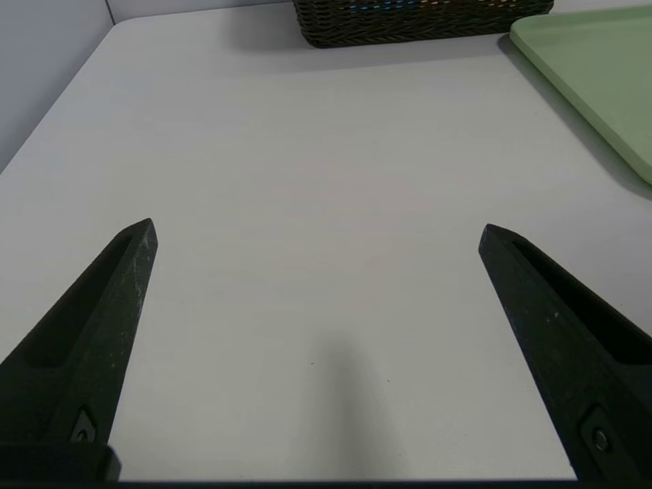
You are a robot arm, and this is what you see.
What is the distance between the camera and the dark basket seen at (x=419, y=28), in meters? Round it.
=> It's about 0.43 meters away.
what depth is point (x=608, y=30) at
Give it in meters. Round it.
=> 0.43 meters from the camera.
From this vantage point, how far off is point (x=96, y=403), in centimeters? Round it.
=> Estimated at 8 centimeters.
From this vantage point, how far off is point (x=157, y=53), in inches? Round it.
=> It's about 18 inches away.
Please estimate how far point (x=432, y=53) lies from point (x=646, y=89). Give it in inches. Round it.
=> I'd say 7 inches.
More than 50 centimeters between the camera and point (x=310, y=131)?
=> No.
